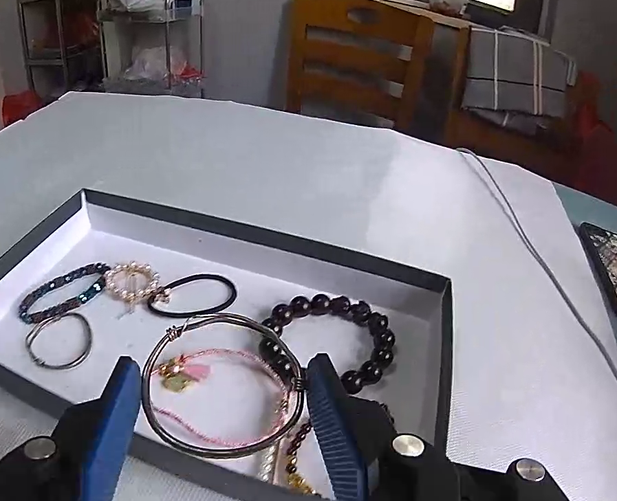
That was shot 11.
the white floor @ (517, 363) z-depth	28 centimeters
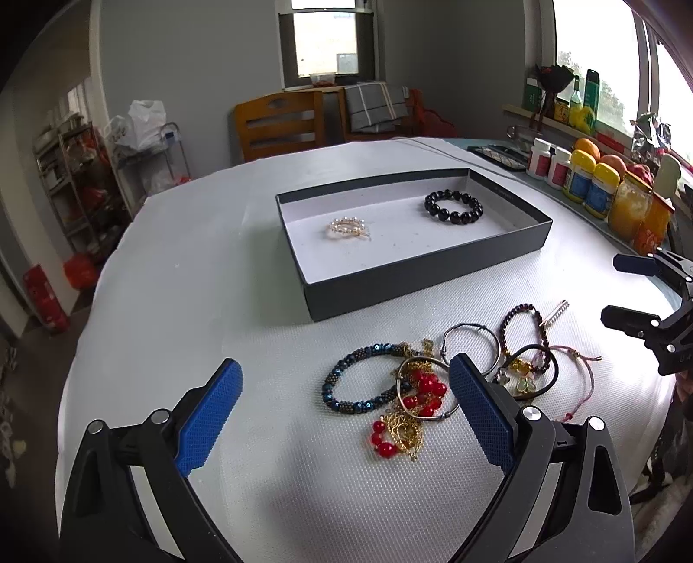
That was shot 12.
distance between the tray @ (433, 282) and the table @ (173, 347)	24 centimeters
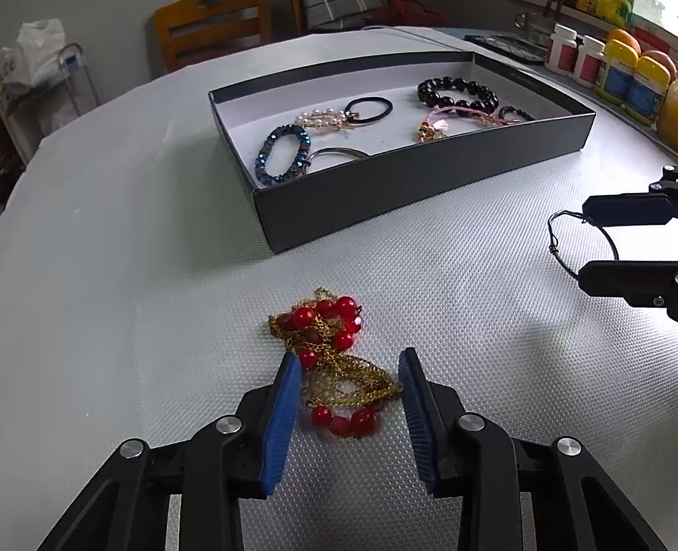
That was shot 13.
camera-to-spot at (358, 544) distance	9 centimeters
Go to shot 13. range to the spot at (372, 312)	15 centimeters
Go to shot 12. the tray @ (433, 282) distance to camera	23 centimeters
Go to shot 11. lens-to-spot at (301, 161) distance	48 centimeters
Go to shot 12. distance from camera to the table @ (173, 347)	19 centimeters
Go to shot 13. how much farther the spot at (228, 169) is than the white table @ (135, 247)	4 centimeters
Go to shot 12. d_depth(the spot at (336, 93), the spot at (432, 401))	86 centimeters
